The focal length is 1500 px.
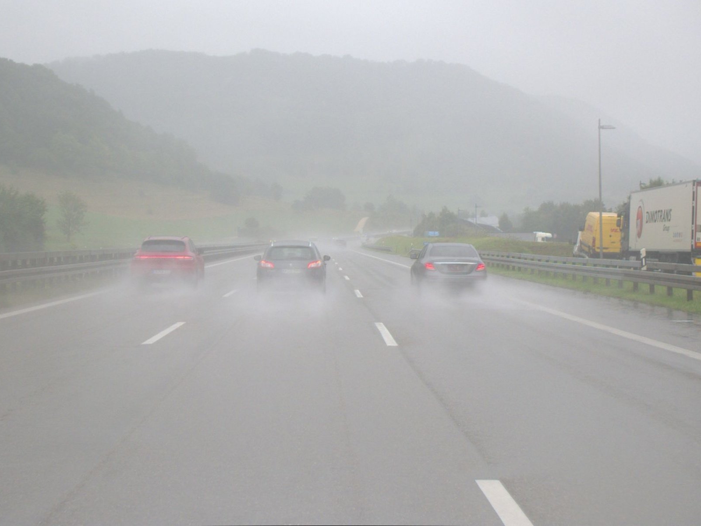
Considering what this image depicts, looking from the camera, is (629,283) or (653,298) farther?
(629,283)

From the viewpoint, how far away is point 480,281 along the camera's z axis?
127 feet

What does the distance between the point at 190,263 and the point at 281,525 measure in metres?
34.7

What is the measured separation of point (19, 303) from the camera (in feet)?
109

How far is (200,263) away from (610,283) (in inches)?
498

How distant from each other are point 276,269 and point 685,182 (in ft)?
99.4

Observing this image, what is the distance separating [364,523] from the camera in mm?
7986

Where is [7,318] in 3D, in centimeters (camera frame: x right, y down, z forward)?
(-632, 101, 2750)

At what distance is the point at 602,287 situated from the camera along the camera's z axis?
44061mm

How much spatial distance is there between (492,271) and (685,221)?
25340 millimetres

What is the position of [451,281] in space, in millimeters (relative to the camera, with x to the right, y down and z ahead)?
(2592, 460, 38623)

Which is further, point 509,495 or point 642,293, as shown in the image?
point 642,293

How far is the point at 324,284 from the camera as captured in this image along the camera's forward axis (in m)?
36.4

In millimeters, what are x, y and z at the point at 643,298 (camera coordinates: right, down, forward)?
(7323, 890, 37683)

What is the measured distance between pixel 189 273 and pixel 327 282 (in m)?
6.92

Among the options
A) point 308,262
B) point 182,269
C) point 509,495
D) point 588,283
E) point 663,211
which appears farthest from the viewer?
point 663,211

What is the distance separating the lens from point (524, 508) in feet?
28.3

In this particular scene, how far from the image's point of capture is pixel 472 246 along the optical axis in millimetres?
38779

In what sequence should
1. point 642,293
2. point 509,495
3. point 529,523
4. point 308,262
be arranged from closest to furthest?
1. point 529,523
2. point 509,495
3. point 308,262
4. point 642,293

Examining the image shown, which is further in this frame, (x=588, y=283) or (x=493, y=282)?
(x=588, y=283)

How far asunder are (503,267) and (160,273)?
386 inches

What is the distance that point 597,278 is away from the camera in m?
48.9

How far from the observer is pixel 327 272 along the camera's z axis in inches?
1439
